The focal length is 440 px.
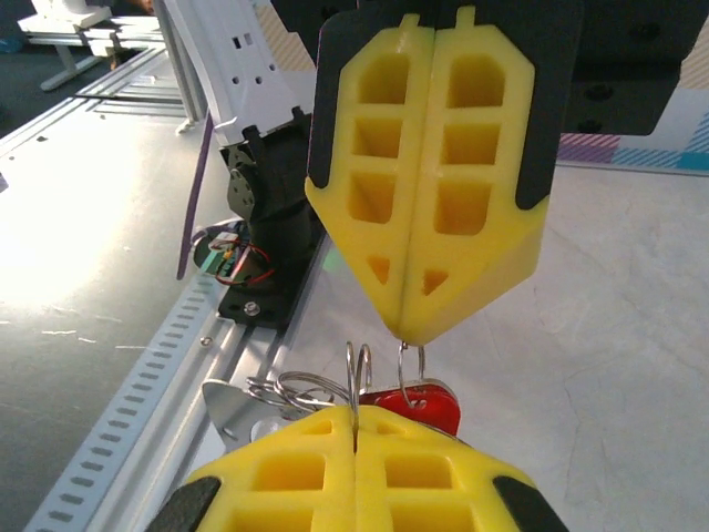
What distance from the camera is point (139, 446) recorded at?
12.78 inches

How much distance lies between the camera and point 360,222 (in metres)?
0.091

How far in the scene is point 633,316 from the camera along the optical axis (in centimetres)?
39.0

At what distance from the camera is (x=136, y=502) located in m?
0.295

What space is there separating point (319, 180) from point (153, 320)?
14.61 inches

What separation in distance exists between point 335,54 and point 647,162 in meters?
0.703

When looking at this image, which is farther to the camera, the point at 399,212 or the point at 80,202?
the point at 80,202

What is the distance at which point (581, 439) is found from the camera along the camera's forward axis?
0.313 m

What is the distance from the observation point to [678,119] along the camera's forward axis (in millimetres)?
583

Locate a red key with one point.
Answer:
(434,407)

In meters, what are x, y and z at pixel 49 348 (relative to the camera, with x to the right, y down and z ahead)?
(-0.273, 0.074, 0.392)

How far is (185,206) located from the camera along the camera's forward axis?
542 millimetres

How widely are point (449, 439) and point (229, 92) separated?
0.322 metres

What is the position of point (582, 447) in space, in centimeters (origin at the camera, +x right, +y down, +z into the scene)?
(16.7, 12.9, 30.9)

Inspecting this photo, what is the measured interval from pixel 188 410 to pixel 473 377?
23.0 cm

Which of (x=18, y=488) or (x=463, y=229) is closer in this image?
(x=463, y=229)

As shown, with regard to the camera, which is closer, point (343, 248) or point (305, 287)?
point (343, 248)

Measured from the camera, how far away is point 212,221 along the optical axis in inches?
20.54
